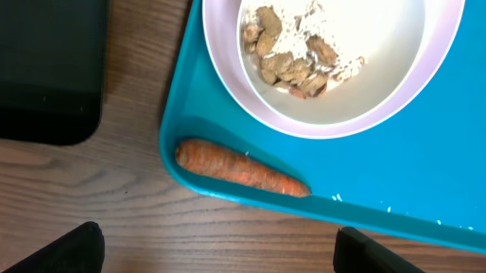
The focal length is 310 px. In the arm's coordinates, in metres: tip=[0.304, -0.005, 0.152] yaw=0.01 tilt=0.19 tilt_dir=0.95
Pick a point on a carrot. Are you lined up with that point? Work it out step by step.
Carrot: pixel (205, 159)
Where the gripper would land: (196, 113)
Error right in the picture ≈ 0.006 m
Error up in the picture ≈ -0.029 m
Picture right, in the arm's axes = (cos(yaw), sin(yaw)) = (cos(0.01), sin(0.01)) = (1.000, 0.010)
Picture up, in the arm's axes = (-sin(yaw), cos(yaw)) = (-0.010, 1.000)
Move = error right · picture right + error up · picture up = 0.006 · (1.000, 0.010) + (-0.029) · (-0.010, 1.000) = (0.006, -0.029) m
Target = tip + move = (0.304, -0.005) + (0.006, -0.029) = (0.310, -0.034) m
Distance to move = √(0.006² + (-0.029)²) = 0.030 m
Lined up (within 0.02 m)? 0.030 ≥ 0.02, so no
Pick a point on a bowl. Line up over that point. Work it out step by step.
Bowl: pixel (424, 29)
Where the gripper would land: (196, 113)
Error right in the picture ≈ 0.142 m
Error up in the picture ≈ 0.066 m
Picture right, in the arm's axes = (cos(yaw), sin(yaw)) = (cos(0.01), sin(0.01)) = (1.000, 0.010)
Picture up, in the arm's axes = (-sin(yaw), cos(yaw)) = (-0.010, 1.000)
Move = error right · picture right + error up · picture up = 0.142 · (1.000, 0.010) + 0.066 · (-0.010, 1.000) = (0.141, 0.067) m
Target = tip + move = (0.304, -0.005) + (0.141, 0.067) = (0.445, 0.062) m
Distance to move = √(0.141² + 0.067²) = 0.156 m
Lined up before the move (within 0.02 m)? 0.156 ≥ 0.02, so no
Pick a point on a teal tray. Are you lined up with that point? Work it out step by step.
Teal tray: pixel (422, 175)
Where the gripper would land: (196, 113)
Error right in the picture ≈ 0.212 m
Error up in the picture ≈ -0.063 m
Picture right, in the arm's axes = (cos(yaw), sin(yaw)) = (cos(0.01), sin(0.01)) = (1.000, 0.010)
Picture up, in the arm's axes = (-sin(yaw), cos(yaw)) = (-0.010, 1.000)
Move = error right · picture right + error up · picture up = 0.212 · (1.000, 0.010) + (-0.063) · (-0.010, 1.000) = (0.213, -0.061) m
Target = tip + move = (0.304, -0.005) + (0.213, -0.061) = (0.517, -0.066) m
Distance to move = √(0.213² + (-0.061)²) = 0.222 m
Lined up (within 0.02 m)? 0.222 ≥ 0.02, so no
